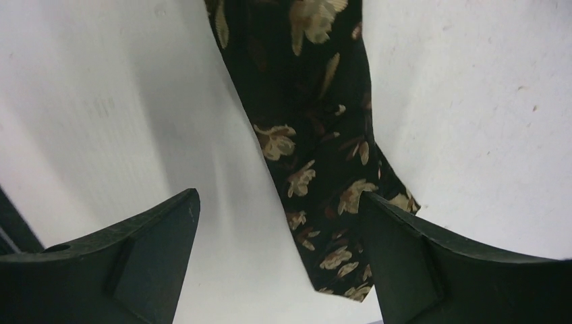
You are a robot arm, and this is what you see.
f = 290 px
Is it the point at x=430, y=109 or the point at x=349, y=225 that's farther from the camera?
The point at x=349, y=225.

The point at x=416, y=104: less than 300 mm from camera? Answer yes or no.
Yes.

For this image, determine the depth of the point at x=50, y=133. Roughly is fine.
138 mm.

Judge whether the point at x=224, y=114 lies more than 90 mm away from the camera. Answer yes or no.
Yes.

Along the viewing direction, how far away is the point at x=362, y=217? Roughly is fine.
144 mm.

